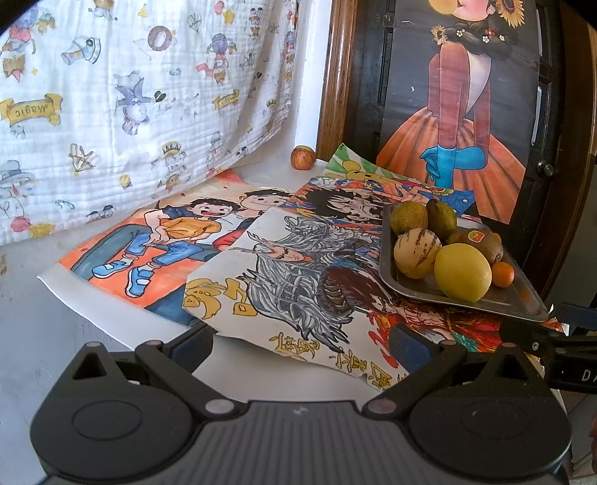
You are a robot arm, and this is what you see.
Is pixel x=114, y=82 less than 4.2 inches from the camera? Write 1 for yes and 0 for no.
0
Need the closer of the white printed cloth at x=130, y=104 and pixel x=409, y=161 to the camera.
the white printed cloth at x=130, y=104
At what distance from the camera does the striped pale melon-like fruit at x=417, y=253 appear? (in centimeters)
25.2 centimeters
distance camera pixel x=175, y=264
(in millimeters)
239 millimeters
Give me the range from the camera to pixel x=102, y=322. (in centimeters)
16.6 centimeters
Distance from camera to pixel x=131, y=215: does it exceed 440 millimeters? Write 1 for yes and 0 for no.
0
